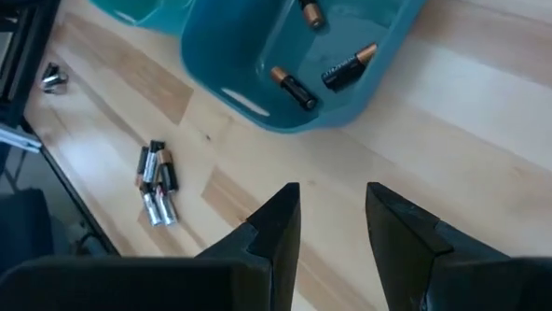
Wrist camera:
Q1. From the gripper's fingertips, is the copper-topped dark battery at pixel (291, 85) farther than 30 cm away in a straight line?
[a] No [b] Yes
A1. a

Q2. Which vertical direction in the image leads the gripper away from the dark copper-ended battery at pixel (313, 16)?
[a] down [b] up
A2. a

